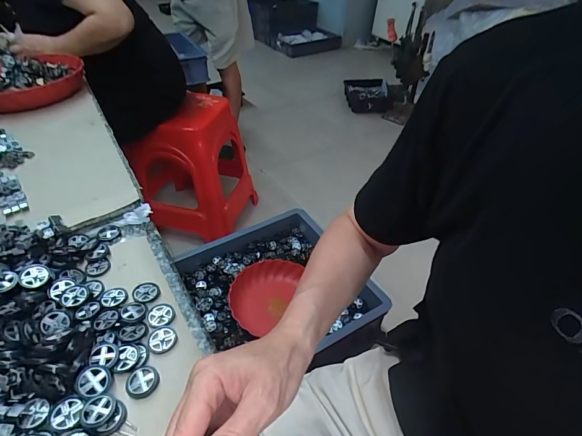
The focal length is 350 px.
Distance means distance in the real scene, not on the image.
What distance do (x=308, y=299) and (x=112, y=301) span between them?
219mm

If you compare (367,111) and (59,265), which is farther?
(367,111)

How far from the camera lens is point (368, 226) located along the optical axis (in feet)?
1.177

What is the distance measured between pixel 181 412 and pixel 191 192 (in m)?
1.528

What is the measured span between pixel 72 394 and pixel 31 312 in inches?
4.15

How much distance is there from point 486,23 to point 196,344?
199.3 cm

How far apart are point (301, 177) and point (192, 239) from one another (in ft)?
2.306

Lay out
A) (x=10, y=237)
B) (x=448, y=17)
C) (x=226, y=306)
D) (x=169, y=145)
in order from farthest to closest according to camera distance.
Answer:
(x=448, y=17), (x=169, y=145), (x=226, y=306), (x=10, y=237)

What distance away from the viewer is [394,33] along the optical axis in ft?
7.427

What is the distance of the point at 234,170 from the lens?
1593 millimetres

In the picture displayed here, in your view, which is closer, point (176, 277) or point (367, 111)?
point (176, 277)

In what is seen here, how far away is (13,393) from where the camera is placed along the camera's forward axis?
290 millimetres

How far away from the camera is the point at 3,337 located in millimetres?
318

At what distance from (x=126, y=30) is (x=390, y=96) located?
178.4cm

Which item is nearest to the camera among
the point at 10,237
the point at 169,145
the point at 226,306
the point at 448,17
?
the point at 10,237

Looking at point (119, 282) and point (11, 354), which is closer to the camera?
point (11, 354)

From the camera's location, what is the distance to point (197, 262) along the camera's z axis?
0.938 meters

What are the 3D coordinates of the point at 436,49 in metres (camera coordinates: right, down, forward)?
(0.830, -0.965, 2.001)

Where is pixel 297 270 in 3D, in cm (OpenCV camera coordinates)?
(1.8, 14.6, 96.7)

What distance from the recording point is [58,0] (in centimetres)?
84.5

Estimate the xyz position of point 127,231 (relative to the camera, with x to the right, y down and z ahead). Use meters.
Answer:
(-0.219, 0.018, 0.468)

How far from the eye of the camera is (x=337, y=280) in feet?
1.119

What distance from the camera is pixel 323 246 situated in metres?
0.389
